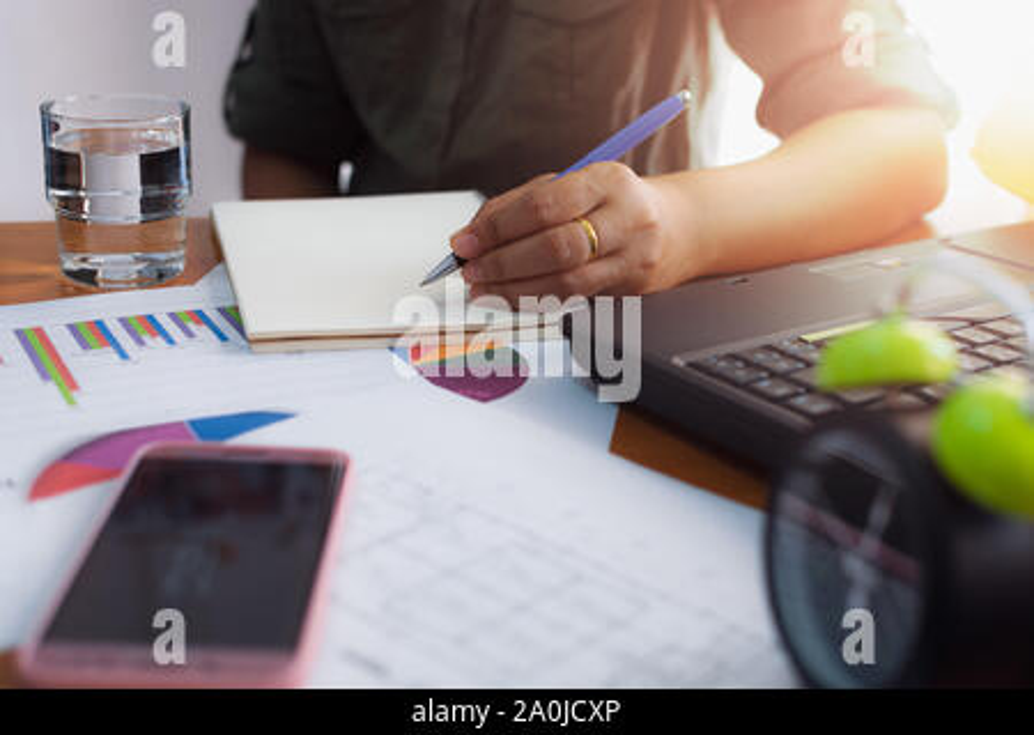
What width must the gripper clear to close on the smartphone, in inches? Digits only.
3.2
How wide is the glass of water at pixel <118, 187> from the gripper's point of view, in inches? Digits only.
2.7
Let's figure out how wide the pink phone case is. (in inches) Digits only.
2.6
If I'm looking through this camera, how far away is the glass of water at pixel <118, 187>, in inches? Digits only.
29.8
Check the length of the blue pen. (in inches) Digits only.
6.1
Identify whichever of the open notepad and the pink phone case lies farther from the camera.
open notepad
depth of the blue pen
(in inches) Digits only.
29.8
